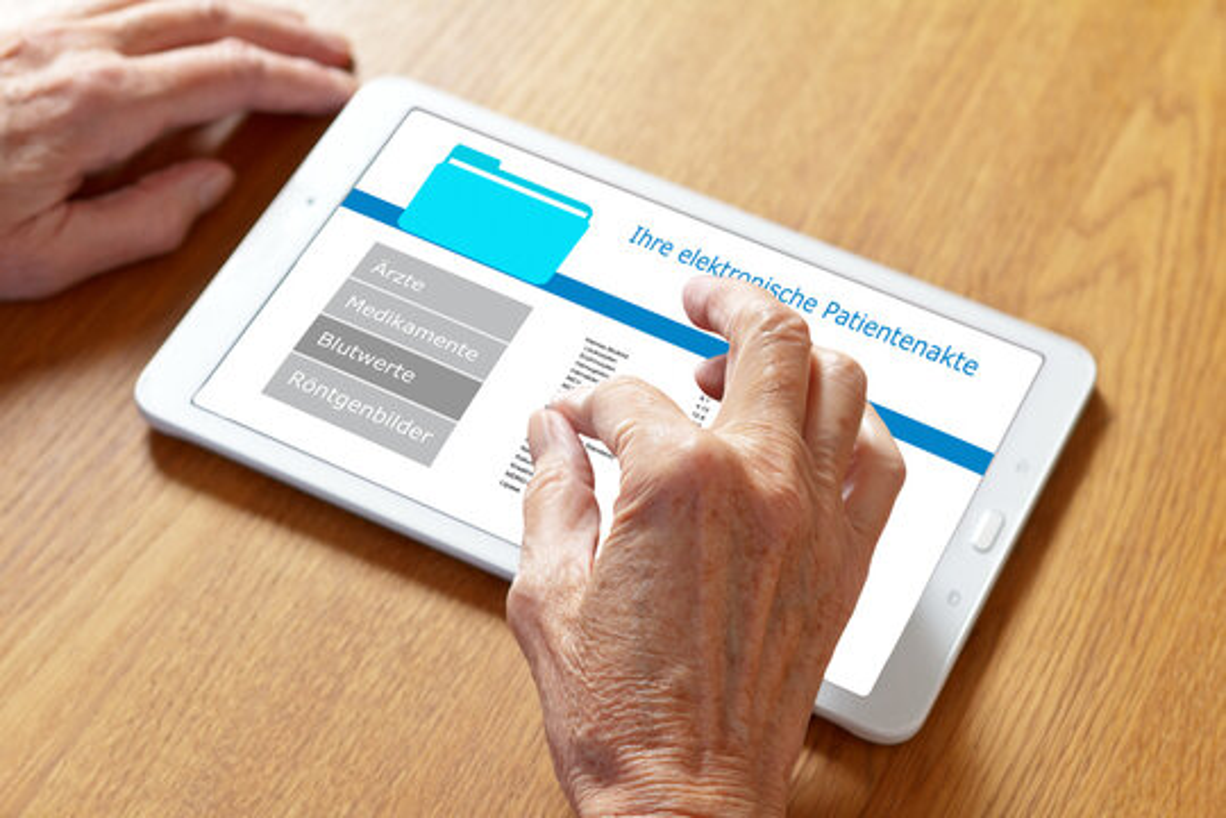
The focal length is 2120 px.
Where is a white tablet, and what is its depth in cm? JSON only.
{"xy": [566, 298], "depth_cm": 63.3}
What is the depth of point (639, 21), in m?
0.71
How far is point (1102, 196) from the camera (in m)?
0.67
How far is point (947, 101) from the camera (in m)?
0.69
